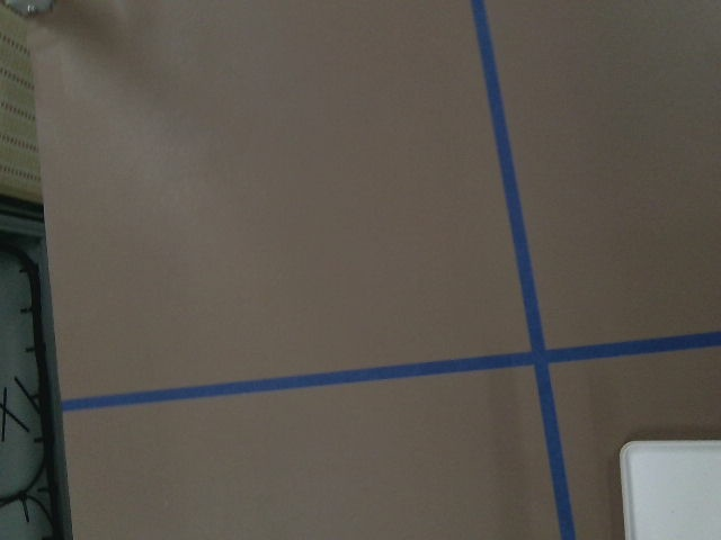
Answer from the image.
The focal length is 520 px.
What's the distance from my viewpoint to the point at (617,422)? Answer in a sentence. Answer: Measured from the camera, the point at (617,422) is 36.5 cm away.
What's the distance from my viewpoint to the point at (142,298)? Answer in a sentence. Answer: Measured from the camera, the point at (142,298) is 42.8 cm away.
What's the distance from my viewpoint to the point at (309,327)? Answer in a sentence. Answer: Measured from the camera, the point at (309,327) is 40.4 cm away.
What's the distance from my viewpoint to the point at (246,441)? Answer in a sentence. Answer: Measured from the camera, the point at (246,441) is 40.7 cm away.
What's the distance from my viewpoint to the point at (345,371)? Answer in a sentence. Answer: Measured from the camera, the point at (345,371) is 39.8 cm away.
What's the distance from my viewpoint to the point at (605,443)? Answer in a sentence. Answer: Measured from the camera, the point at (605,443) is 36.6 cm away.
